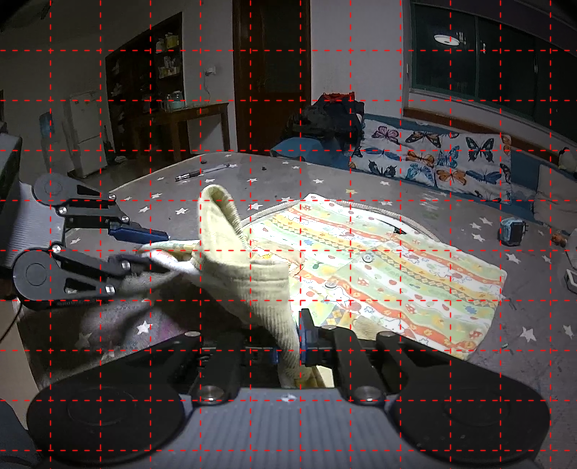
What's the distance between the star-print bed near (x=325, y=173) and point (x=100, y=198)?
Around 488 mm, point to point.
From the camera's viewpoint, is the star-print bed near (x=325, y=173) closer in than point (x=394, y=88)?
yep
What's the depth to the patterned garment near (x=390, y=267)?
302 mm from the camera.
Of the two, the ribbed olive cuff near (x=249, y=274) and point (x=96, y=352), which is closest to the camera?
The ribbed olive cuff near (x=249, y=274) is in front.
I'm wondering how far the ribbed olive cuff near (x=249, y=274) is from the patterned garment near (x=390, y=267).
About 243 mm, straight-line.
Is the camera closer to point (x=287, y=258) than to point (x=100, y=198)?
nope
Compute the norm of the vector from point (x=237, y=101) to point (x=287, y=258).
Close to 2648 mm.
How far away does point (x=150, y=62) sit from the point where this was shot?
2746 mm from the camera.
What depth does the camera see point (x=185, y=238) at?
I'd say 357 mm.
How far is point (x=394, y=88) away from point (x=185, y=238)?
They're about 2059 mm apart.
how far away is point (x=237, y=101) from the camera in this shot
2418 mm, roughly.
